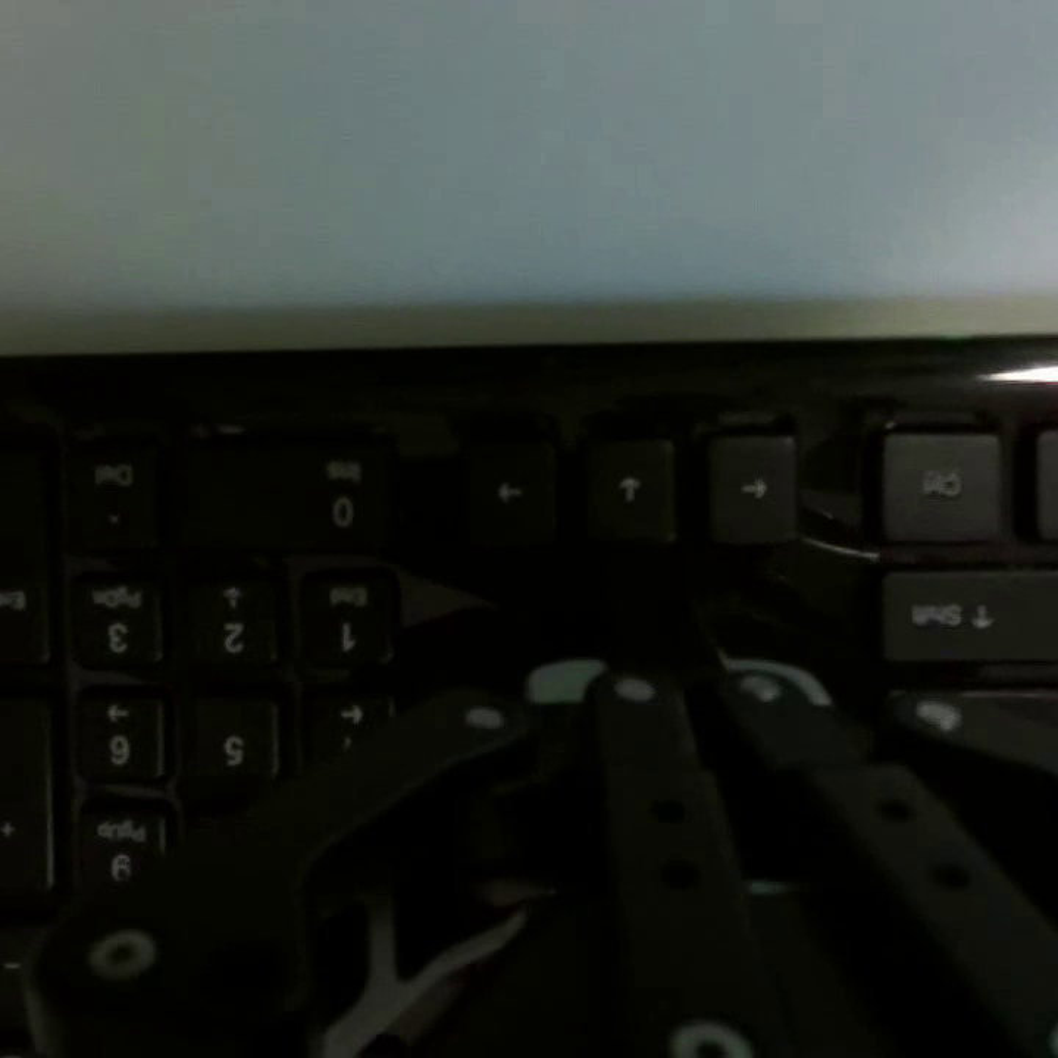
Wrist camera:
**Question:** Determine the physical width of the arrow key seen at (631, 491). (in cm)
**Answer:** 1.4 cm.

